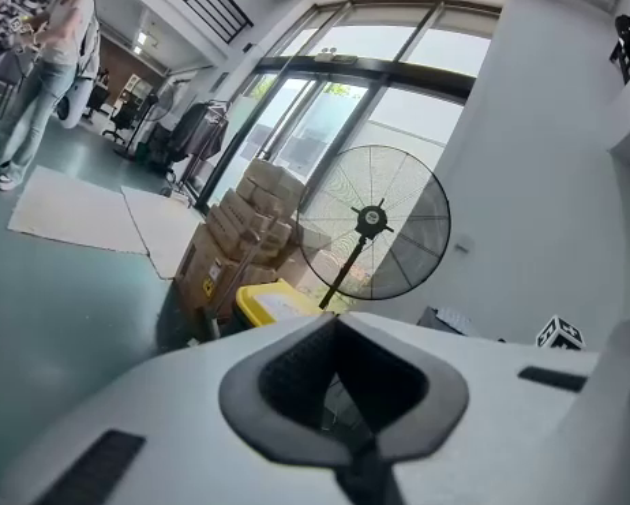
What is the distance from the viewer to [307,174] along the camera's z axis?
2.045m

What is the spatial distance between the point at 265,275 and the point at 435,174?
4.223ft

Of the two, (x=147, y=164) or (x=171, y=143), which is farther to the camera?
(x=147, y=164)

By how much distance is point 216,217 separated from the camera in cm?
125.4

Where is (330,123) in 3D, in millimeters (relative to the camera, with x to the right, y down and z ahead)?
(155, -1431, 2000)

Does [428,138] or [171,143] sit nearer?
[428,138]

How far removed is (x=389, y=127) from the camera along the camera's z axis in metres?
1.697

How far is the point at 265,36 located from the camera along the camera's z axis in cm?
257.2

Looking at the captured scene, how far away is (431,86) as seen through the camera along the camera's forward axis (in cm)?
141.1

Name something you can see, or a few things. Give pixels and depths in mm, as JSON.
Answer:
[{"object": "standing fan", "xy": [372, 223], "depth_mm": 926}]

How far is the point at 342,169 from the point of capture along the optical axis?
103.5cm

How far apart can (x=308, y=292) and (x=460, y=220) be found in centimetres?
133.5

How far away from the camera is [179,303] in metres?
1.232

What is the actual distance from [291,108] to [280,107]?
1.034 ft

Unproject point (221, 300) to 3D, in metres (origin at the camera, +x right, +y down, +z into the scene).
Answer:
(-0.491, 0.264, 1.061)

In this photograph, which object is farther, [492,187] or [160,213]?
[160,213]

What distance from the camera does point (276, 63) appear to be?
2596 mm

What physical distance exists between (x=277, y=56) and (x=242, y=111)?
3.986 feet
